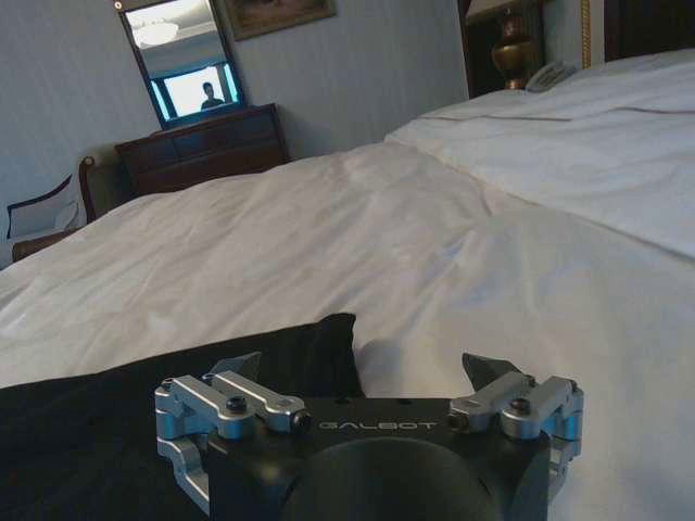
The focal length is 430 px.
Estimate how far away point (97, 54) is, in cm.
315.3
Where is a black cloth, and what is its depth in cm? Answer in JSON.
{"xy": [78, 445], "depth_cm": 32.1}
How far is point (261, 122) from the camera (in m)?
2.98
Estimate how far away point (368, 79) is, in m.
3.42
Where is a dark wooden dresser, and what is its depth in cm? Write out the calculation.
Position in the image: (237, 143)
Opposite edges: (128, 173), (281, 133)
Span in the image = √((281 − 128)² + (173 − 133)²) = 158 px
True span ≈ 112.3 cm
Depth = focal length × true span / span in the image = 430 × 112.3 / 158 = 305.6 cm
